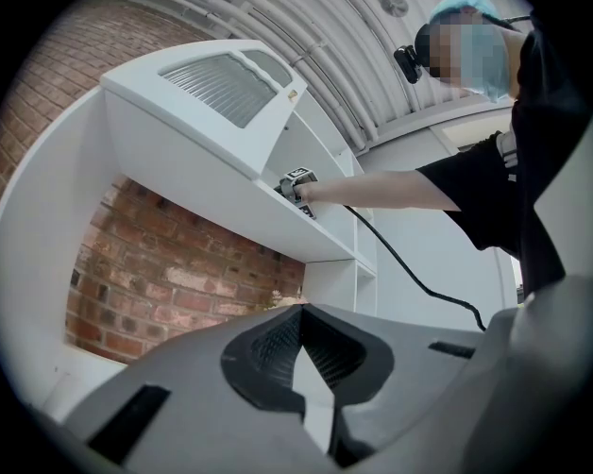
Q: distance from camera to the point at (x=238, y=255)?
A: 487 millimetres
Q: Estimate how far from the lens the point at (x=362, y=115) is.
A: 936 millimetres
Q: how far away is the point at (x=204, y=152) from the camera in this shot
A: 163 millimetres
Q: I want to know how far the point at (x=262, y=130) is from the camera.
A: 215 millimetres
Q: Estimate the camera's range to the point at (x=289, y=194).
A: 354 millimetres
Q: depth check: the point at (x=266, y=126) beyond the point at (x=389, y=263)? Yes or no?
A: no
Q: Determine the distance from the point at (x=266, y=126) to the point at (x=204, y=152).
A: 130 millimetres
